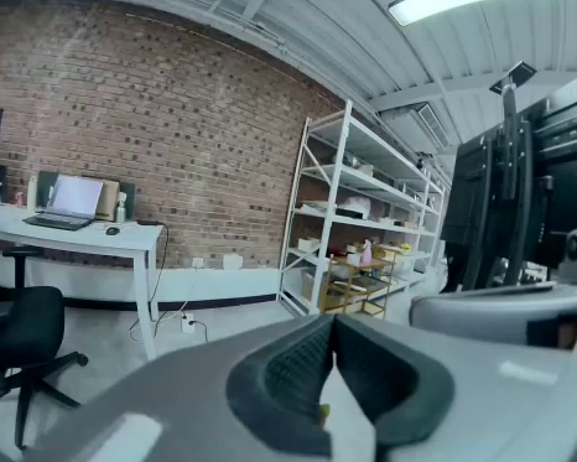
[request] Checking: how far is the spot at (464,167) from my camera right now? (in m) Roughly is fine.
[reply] 0.8 m.
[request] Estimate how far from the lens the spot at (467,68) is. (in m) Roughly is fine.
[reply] Approximately 1.0 m.
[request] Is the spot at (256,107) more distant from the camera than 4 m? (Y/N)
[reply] N
